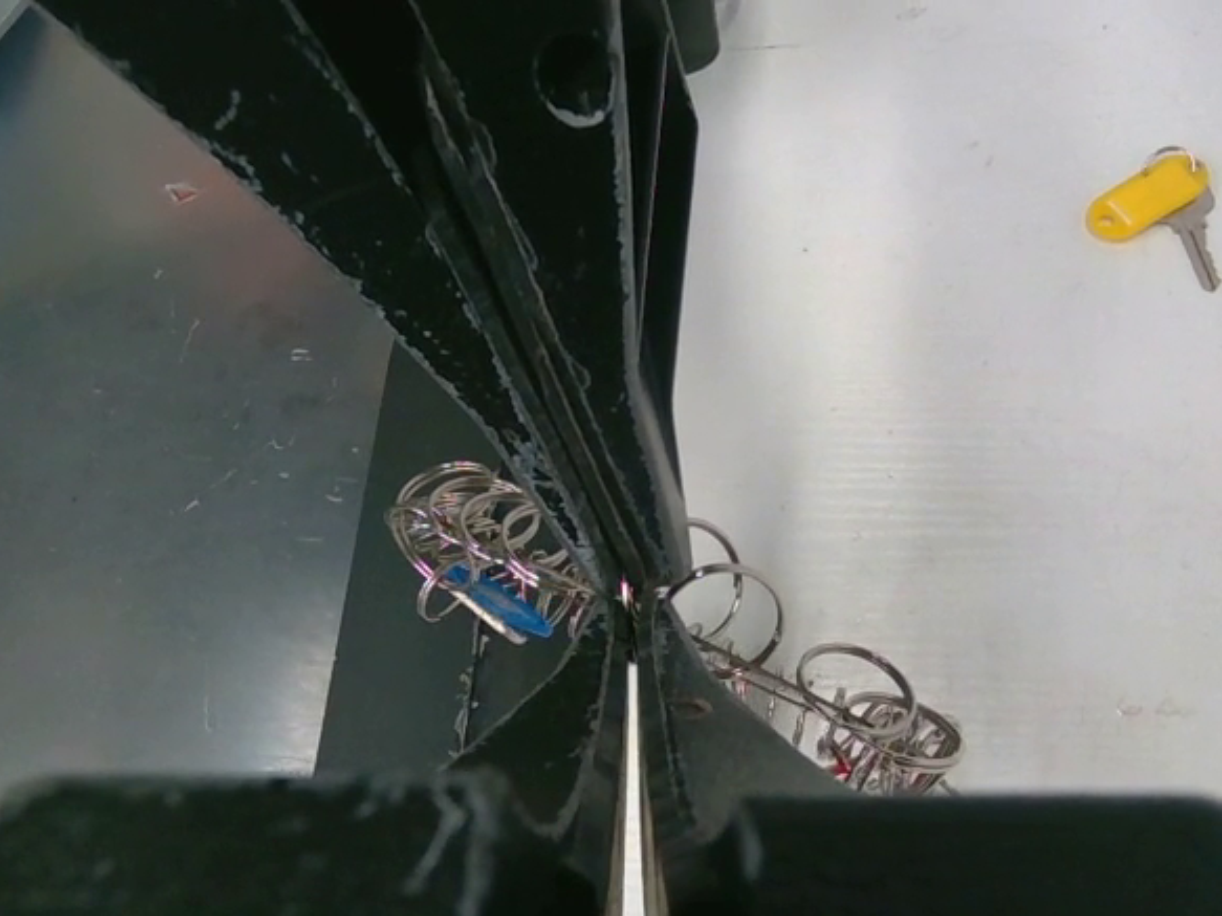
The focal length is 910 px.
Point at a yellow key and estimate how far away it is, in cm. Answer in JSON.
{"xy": [1168, 183], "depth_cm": 35.9}
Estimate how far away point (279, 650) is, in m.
0.405
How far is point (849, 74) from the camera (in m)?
0.419
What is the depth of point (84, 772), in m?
0.411
